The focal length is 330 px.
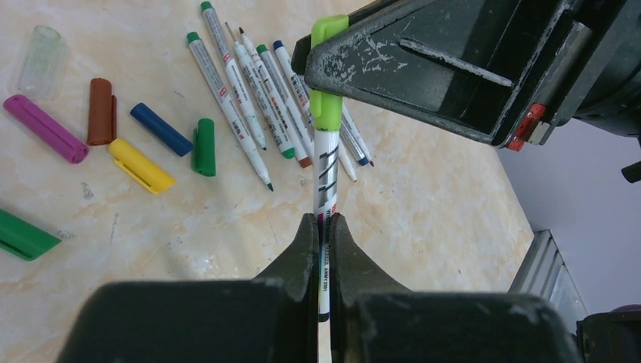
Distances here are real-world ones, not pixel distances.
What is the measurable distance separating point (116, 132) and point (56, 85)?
39 mm

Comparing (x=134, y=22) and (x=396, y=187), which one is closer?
(x=134, y=22)

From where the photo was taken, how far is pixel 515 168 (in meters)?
0.652

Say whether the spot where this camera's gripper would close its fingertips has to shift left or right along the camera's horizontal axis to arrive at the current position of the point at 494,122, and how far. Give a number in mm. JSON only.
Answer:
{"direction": "right", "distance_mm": 66}

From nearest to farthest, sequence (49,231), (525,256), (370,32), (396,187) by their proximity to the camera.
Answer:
(370,32)
(49,231)
(396,187)
(525,256)

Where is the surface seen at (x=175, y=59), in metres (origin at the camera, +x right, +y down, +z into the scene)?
(-0.112, -0.091, 0.241)

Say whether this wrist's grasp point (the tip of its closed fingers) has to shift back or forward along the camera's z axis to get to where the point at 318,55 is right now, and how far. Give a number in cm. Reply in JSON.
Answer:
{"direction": "back", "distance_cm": 4.0}

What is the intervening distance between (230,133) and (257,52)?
87 mm

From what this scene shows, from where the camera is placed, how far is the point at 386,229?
338 millimetres

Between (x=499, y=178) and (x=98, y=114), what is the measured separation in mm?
584

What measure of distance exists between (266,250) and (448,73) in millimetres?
176

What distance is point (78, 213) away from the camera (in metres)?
0.177

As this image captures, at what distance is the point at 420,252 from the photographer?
0.363 m

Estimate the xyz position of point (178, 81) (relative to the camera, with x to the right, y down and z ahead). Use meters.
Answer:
(-0.108, -0.073, 0.237)

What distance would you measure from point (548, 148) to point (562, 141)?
0.99 inches

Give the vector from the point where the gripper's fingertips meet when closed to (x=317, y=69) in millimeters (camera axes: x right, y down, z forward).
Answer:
(-3, -57, -39)

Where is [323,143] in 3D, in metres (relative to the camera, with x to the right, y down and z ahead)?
(-0.001, -0.015, 0.128)

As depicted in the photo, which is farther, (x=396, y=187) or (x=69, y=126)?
(x=396, y=187)

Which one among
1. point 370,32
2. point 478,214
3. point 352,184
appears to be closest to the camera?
point 370,32

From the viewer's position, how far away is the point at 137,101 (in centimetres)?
21.4

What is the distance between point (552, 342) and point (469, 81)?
0.386 feet

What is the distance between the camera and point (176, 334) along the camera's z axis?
3.1 centimetres

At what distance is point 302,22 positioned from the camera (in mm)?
350

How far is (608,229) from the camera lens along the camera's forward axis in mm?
585

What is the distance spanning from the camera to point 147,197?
20.2cm

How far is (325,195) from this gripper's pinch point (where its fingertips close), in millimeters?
23

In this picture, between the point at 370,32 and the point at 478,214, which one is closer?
the point at 370,32
